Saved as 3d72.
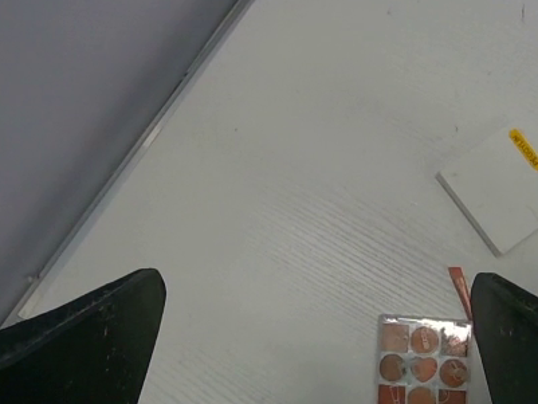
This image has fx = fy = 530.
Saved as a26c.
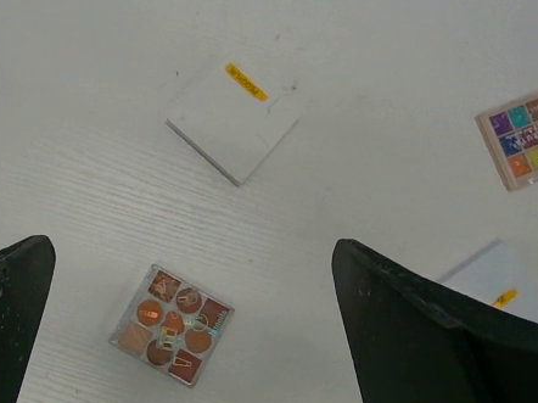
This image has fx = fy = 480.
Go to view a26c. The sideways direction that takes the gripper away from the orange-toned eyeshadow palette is right.
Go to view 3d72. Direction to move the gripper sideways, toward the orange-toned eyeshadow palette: right.
